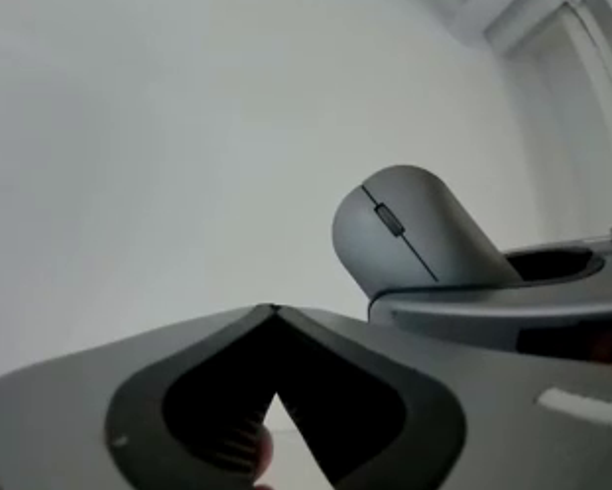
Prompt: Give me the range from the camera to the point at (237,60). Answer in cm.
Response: 79.0 centimetres.

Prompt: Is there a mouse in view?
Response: Yes.

